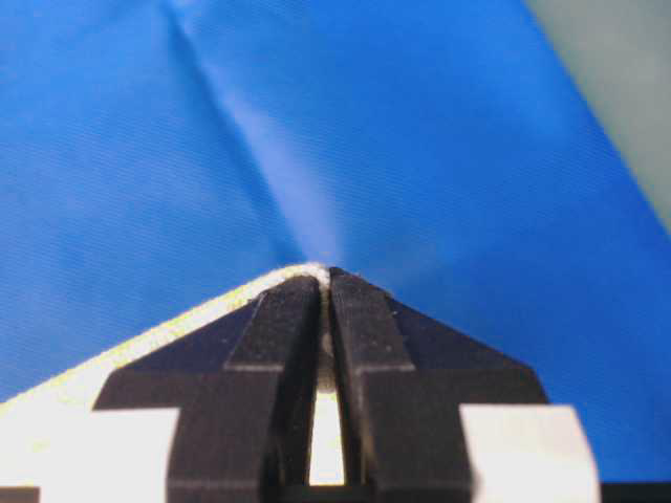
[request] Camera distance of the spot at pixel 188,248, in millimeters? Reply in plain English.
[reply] The distance from the camera to the spot at pixel 188,248 is 238mm.
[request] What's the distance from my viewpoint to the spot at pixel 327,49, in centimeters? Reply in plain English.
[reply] The spot at pixel 327,49 is at a depth of 26.3cm.
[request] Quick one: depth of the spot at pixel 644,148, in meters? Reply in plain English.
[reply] The spot at pixel 644,148 has a depth from the camera of 0.241m.
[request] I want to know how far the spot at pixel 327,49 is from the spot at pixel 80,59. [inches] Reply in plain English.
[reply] The vector from the spot at pixel 327,49 to the spot at pixel 80,59 has a length of 3.7in.
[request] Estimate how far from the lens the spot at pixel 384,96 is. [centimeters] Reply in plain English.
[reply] Relative to the camera, the spot at pixel 384,96 sits at a depth of 25.6cm.
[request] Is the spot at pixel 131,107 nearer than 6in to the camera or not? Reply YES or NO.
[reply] NO
